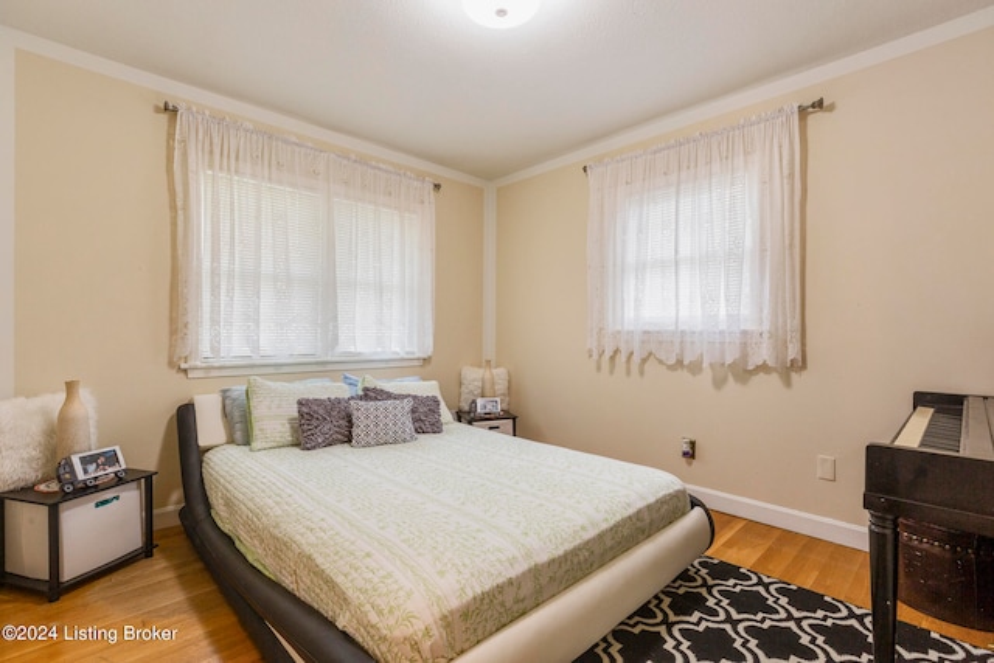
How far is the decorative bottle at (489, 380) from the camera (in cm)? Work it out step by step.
Edge pixels: (488, 358), (488, 397)
Actual size: about 34.1 cm
Apparent size = 397 - 358 = 39 px
Focal length: about 470 px
Distance = focal length * actual size / apparent size = 470 * 34.1 / 39 = 410.9 cm
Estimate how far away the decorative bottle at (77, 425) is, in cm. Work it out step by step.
Edge pixels: (73, 379), (75, 453)
Actual size: about 35.4 cm
Apparent size = sqrt((75 - 73)^2 + (453 - 379)^2) = 74 px
Distance = focal length * actual size / apparent size = 470 * 35.4 / 74 = 224.8 cm
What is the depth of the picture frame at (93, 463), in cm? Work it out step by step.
Edge pixels: (70, 469), (123, 456)
Actual size: about 26.1 cm
Apparent size = sqrt((123 - 70)^2 + (469 - 456)^2) = 55 px
Distance = focal length * actual size / apparent size = 470 * 26.1 / 55 = 223.0 cm
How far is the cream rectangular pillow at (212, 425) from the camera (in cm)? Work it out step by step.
Edge pixels: (205, 394), (214, 447)
Actual size: about 31.6 cm
Apparent size = sqrt((214 - 205)^2 + (447 - 394)^2) = 54 px
Distance = focal length * actual size / apparent size = 470 * 31.6 / 54 = 275.0 cm
